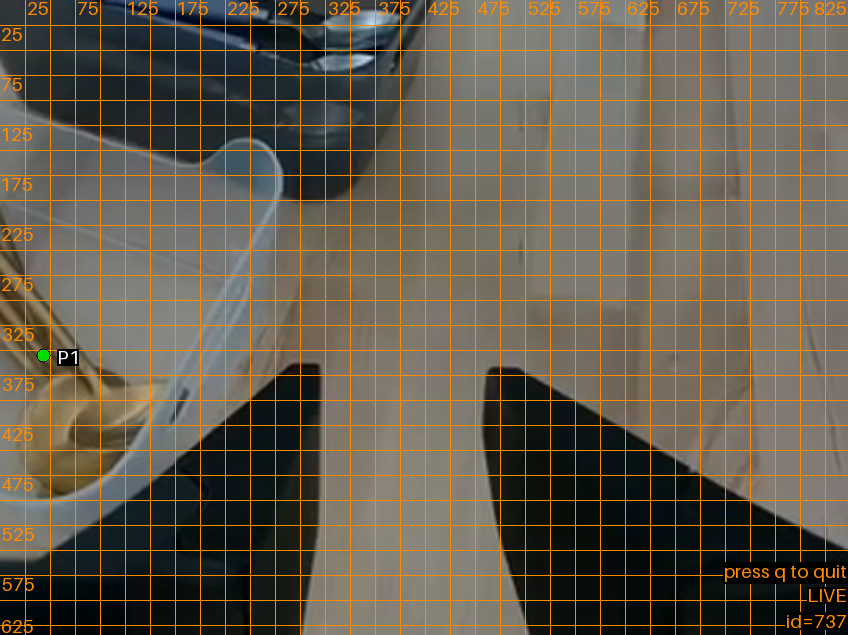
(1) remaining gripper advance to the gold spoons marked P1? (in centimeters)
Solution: 16.5 centimeters
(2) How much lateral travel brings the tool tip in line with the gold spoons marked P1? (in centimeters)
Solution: Left: 11.6 centimeters
